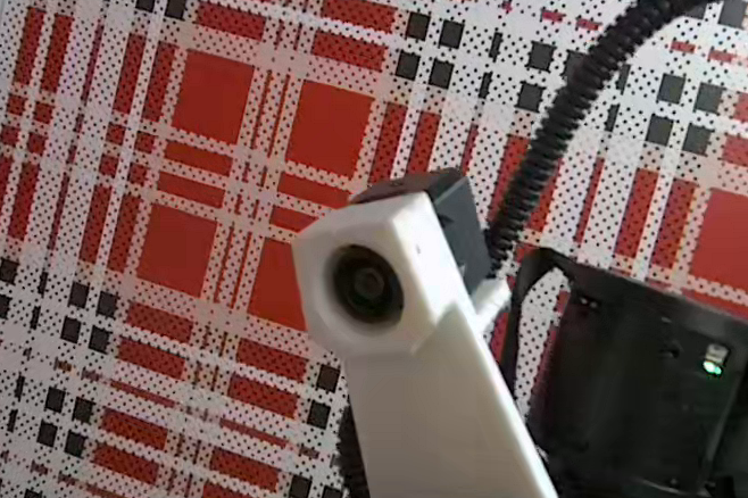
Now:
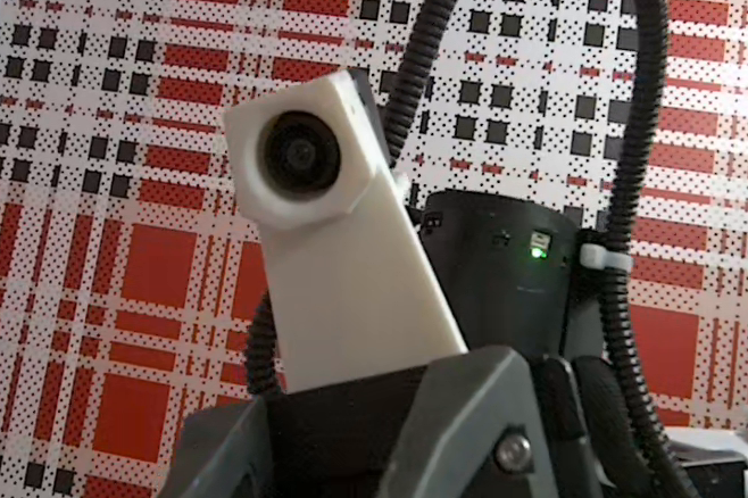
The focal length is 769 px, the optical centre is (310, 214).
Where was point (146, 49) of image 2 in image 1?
out of view
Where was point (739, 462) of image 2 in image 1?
moved
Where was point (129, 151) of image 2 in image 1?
out of view
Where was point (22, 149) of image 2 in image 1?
out of view
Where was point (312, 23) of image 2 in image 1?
out of view
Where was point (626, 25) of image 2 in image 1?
out of view
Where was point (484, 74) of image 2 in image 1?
out of view
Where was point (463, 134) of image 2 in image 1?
out of view
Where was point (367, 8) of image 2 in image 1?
out of view
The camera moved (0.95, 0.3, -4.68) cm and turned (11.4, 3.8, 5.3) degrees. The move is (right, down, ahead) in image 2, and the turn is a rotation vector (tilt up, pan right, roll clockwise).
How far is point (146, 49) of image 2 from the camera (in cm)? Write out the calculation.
Match in image 1: out of view, so can't triangulate
Depth ~ 79.6 cm
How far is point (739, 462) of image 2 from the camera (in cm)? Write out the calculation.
Match in image 1: it moved, so can't triangulate
Depth ~ 30.1 cm
